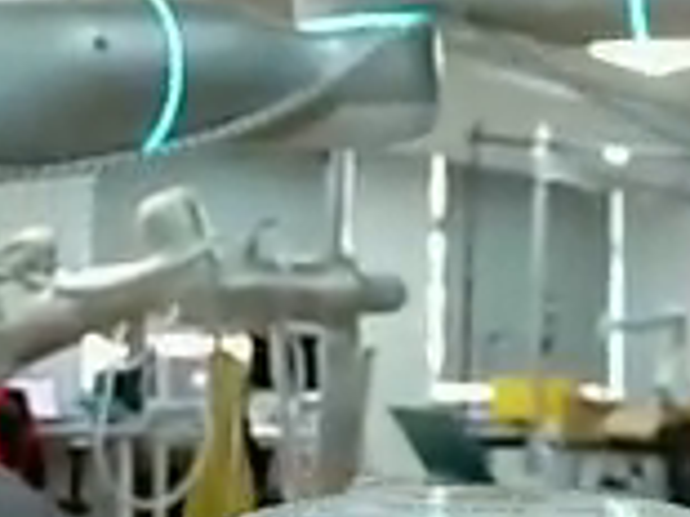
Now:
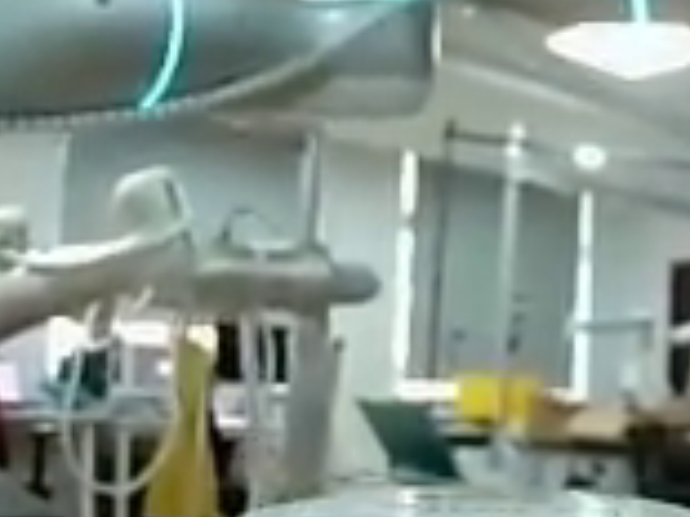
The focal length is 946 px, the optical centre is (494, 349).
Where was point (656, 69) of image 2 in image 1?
[676, 67]
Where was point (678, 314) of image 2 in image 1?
out of view
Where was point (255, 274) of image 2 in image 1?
[281, 287]
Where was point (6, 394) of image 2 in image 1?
[42, 409]
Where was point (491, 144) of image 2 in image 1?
[518, 146]
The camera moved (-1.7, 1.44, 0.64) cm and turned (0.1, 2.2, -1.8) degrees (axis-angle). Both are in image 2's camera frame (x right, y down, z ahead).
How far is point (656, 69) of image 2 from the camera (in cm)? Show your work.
In image 1: (676, 67)
Lens distortion: too large to triangulate
Depth ≈ 435.3 cm
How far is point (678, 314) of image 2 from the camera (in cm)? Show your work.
In image 1: out of view, so can't triangulate
Depth ≈ 537.2 cm
